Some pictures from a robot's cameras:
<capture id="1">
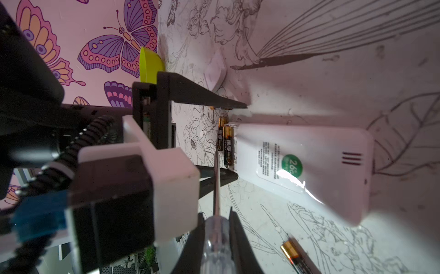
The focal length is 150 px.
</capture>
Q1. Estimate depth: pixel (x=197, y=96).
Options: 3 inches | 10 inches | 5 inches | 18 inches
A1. 5 inches

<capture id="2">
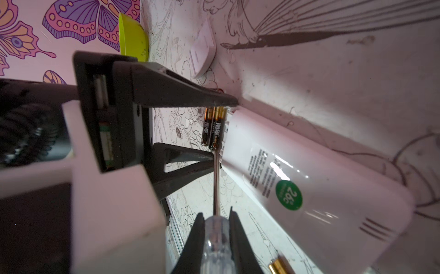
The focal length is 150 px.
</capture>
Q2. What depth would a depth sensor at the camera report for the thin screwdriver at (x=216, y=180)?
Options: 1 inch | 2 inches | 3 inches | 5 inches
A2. 5 inches

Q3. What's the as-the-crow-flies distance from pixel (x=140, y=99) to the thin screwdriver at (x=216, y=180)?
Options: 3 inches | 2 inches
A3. 3 inches

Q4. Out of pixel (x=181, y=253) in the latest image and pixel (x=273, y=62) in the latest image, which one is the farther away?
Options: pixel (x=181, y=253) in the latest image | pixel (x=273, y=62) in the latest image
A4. pixel (x=273, y=62) in the latest image

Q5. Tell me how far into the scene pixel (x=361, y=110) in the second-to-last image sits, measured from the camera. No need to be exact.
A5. 4 inches.

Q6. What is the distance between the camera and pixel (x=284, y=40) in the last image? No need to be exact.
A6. 4 inches.

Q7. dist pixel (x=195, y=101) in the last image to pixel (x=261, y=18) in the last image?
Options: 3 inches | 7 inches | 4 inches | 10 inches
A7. 3 inches

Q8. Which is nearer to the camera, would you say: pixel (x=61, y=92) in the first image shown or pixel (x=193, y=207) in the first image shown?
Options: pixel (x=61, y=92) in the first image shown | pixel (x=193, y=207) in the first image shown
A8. pixel (x=193, y=207) in the first image shown

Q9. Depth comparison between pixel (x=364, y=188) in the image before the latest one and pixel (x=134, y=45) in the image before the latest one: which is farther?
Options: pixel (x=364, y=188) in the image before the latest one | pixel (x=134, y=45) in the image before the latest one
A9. pixel (x=134, y=45) in the image before the latest one

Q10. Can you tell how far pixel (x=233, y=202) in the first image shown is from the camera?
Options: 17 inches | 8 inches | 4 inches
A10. 8 inches

